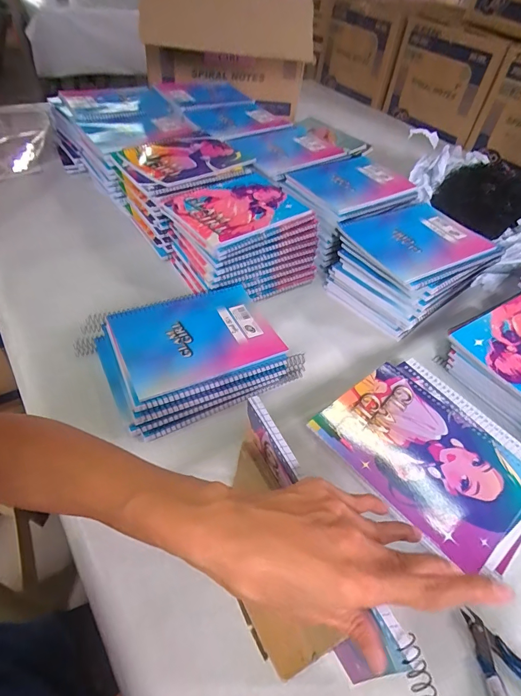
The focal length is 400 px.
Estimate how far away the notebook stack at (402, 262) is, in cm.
64.9
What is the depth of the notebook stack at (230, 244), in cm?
66.4
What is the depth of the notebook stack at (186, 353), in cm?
52.2
